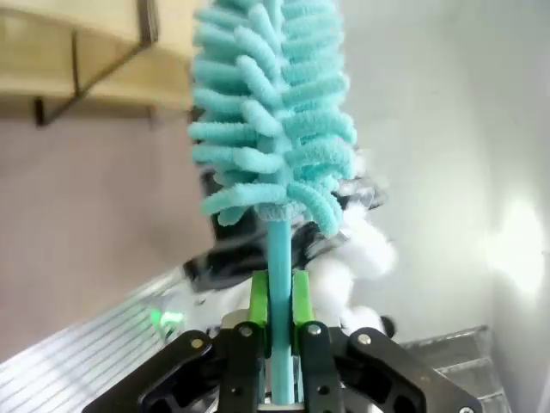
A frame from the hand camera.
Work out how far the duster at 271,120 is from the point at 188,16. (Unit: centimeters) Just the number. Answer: 56.3
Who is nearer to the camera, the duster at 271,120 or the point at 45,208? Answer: duster at 271,120
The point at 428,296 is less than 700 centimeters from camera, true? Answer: yes
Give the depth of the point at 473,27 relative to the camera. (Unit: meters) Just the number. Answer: 2.098
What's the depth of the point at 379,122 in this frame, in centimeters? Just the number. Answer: 326.4
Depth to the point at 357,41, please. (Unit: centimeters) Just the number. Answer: 313.7
